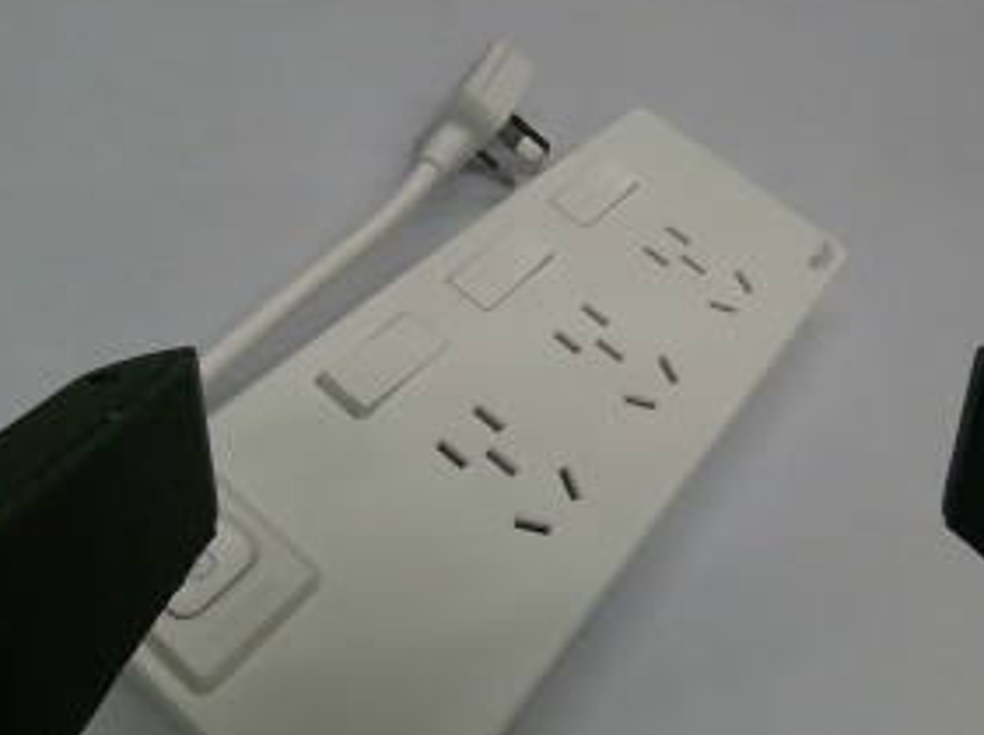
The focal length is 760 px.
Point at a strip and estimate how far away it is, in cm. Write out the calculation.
Location: (611, 383)
Endpoints: (308, 343), (619, 569)
Size in pixels = sqrt((619 - 308)^2 + (569 - 343)^2) = 384 px
Actual size: about 8.5 cm
Depth = focal length * actual size / size in pixels = 760 * 8.5 / 384 = 16.8 cm
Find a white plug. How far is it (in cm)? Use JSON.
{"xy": [499, 92], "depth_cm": 22.3}
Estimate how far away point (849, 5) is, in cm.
37.5
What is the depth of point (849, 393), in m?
0.236
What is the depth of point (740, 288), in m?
0.213
